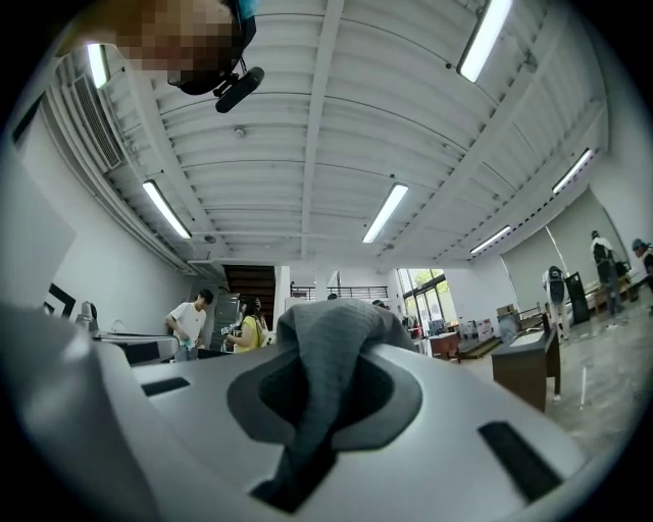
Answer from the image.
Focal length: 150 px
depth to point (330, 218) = 8.4 ft
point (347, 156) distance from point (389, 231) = 6.0 ft
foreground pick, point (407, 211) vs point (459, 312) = Point (407, 211)
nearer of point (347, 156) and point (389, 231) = Point (347, 156)
